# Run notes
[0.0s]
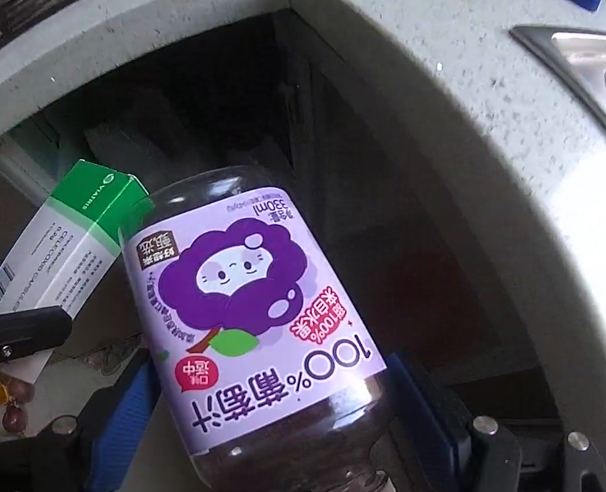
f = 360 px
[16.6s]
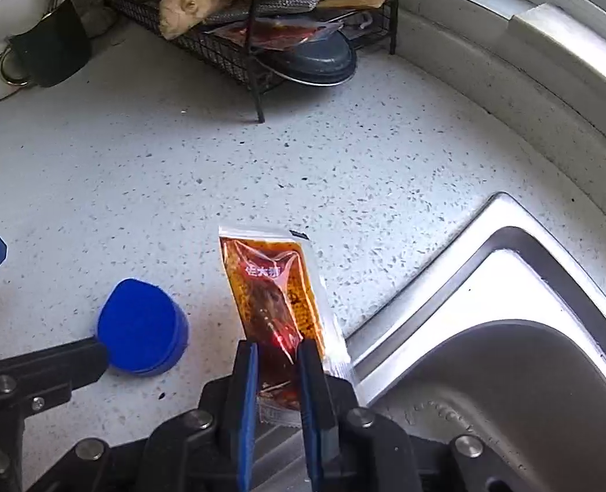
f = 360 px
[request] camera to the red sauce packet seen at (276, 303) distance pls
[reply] Approximately 13.3 cm.
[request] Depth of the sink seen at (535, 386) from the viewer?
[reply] The camera is 19.0 cm from the sink seen at (535, 386).
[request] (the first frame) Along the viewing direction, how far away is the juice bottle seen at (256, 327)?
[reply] About 8.9 cm.
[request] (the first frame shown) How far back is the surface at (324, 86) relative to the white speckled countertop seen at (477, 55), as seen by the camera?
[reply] Roughly 16.3 cm.
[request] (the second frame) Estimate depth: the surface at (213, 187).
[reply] The depth is 21.0 cm.
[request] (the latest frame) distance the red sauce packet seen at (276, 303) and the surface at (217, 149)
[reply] Approximately 13.6 cm.
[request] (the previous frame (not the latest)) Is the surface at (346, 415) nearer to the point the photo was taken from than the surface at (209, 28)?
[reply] yep
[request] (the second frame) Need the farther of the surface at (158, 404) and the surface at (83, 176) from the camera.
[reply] The more distant is the surface at (83, 176).
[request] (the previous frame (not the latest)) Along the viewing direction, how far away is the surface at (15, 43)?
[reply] It's 20.8 cm away.
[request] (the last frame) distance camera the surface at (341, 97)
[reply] Around 24.3 cm.
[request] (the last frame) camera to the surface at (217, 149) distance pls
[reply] I'd estimate 22.5 cm.
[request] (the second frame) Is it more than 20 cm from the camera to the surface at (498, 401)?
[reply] yep
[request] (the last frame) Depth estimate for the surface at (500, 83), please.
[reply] That's 20.7 cm.
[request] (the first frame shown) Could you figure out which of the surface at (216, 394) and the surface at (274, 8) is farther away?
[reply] That's the surface at (274, 8).
